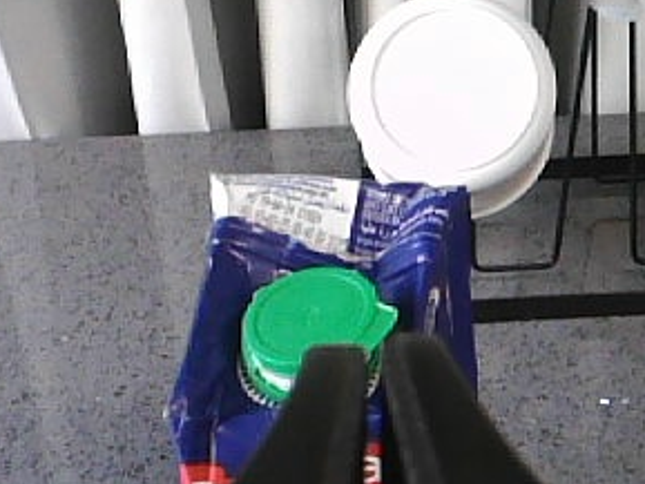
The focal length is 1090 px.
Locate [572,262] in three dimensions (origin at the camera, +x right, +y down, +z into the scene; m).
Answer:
(0.127, 0.010, 0.553)

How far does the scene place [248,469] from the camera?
0.290 feet

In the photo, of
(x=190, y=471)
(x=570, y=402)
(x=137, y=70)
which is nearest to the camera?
(x=190, y=471)

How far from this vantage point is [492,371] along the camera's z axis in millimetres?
502

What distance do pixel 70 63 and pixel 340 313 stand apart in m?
0.50

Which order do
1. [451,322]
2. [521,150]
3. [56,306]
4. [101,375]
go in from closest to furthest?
[451,322] → [521,150] → [101,375] → [56,306]

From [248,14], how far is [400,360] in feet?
1.93

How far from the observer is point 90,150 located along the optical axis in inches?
27.37

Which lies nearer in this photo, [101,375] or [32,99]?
[101,375]

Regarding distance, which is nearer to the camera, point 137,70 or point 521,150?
point 521,150

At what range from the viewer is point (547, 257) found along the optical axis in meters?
0.56

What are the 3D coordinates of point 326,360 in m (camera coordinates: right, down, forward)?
(0.001, 0.012, 0.110)

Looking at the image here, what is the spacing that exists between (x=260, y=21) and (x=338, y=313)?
45.0 cm

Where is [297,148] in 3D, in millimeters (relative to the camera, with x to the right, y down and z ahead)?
(-15, -58, 679)

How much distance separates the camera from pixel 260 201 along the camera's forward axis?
26.6 cm

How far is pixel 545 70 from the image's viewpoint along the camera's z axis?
0.43 metres

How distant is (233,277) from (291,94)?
1.448 feet

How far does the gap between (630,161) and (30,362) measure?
33.7 cm

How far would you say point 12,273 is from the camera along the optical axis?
0.60m

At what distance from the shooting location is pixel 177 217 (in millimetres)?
624

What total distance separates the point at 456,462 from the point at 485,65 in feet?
1.19

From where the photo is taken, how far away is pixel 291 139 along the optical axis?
0.69 metres

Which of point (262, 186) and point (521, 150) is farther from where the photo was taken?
point (521, 150)
